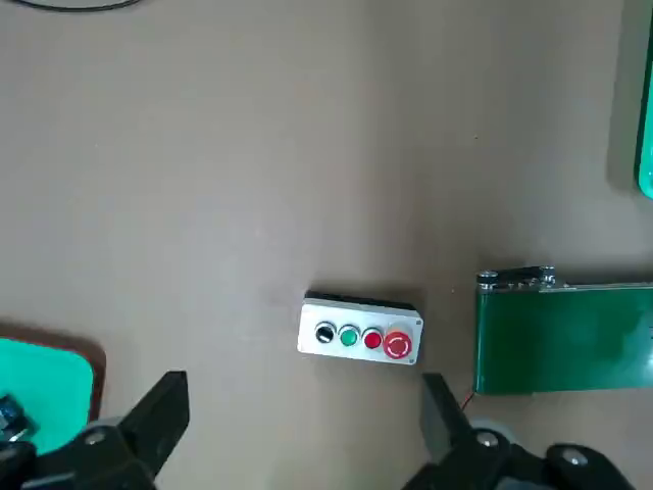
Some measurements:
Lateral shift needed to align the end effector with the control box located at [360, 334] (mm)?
Right by 47 millimeters
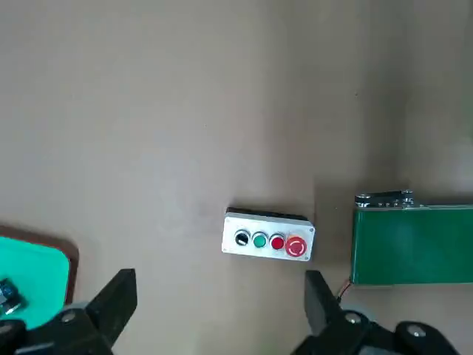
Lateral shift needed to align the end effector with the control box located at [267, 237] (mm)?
Right by 58 millimeters
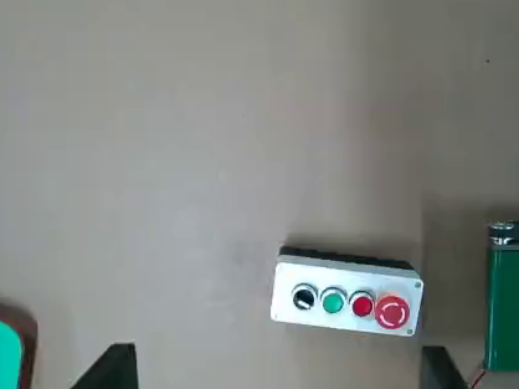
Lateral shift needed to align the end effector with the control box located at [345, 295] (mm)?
Right by 45 millimeters
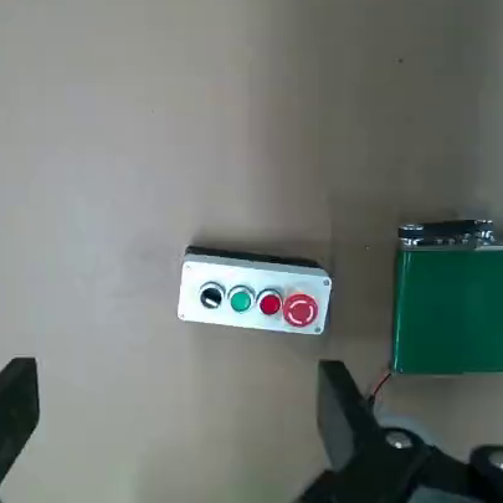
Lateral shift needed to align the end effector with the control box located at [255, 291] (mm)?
Right by 56 millimeters
